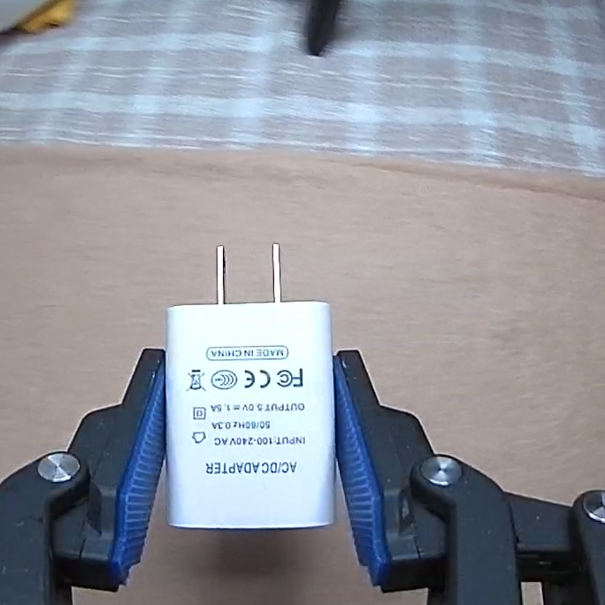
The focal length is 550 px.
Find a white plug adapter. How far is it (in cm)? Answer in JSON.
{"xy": [248, 367], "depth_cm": 10.0}
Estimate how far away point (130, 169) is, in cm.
22.3
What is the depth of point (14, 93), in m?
0.264
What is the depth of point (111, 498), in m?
0.070
